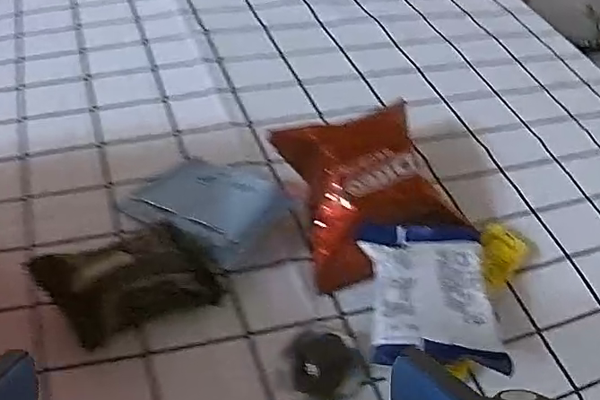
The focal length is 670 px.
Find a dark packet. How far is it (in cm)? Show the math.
Position in the image: (155, 272)
Endpoints: (112, 242), (142, 323)
Apparent span = sqrt((142 - 112)**2 + (323 - 242)**2) = 86 px
Actual span ~ 3.9 cm
Distance from the camera = focal length * actual span / apparent span = 670 * 3.9 / 86 = 30.4 cm
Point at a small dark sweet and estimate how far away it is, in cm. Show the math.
Position in the image: (324, 360)
Endpoints: (298, 389), (339, 336)
Apparent span = sqrt((339 - 298)**2 + (389 - 336)**2) = 67 px
Actual span ~ 3.0 cm
Distance from the camera = focal length * actual span / apparent span = 670 * 3.0 / 67 = 30.0 cm
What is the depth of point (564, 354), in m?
0.294
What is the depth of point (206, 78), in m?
0.459
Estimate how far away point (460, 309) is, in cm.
28.1
